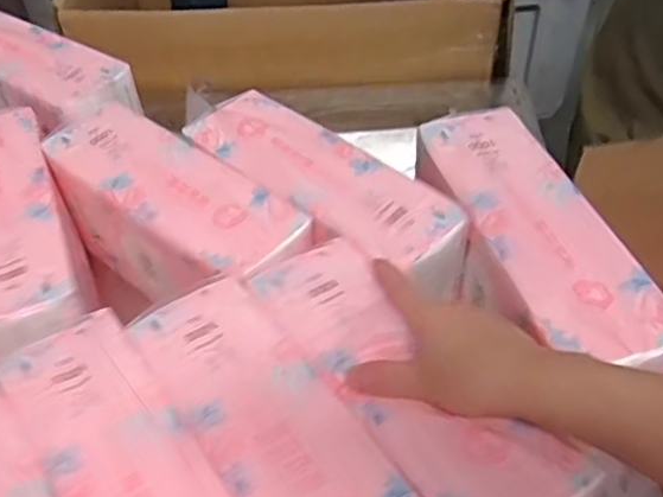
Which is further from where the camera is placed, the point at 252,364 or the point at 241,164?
the point at 241,164

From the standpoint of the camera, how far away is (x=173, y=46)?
85.7 cm

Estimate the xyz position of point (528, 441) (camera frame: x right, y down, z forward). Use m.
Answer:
(0.111, 0.110, 0.401)

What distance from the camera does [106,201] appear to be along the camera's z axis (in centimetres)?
57.8

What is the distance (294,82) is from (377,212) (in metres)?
0.40

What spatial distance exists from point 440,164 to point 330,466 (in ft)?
0.89

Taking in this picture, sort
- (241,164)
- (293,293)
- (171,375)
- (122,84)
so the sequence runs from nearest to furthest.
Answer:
(171,375) → (293,293) → (241,164) → (122,84)

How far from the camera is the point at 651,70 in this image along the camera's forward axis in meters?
0.77

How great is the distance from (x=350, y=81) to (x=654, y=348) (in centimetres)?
54.2

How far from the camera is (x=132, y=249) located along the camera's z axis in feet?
2.00

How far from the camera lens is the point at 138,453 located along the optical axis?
1.345 feet

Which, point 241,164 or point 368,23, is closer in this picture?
point 241,164

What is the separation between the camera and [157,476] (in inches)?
15.76

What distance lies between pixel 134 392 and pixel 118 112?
30.1cm

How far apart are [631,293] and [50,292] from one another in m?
0.41

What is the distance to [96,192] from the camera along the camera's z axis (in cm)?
57.9

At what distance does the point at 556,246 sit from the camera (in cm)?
50.2

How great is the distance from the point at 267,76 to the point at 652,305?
567 millimetres

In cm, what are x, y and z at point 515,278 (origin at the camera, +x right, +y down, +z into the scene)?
(12.7, 2.1, 49.0)

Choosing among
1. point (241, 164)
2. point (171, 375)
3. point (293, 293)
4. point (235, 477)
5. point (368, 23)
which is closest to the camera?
point (235, 477)

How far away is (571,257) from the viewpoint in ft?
1.61

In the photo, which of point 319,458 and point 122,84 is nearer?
point 319,458

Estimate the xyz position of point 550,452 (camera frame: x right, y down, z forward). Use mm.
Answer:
(124, 115, 399)
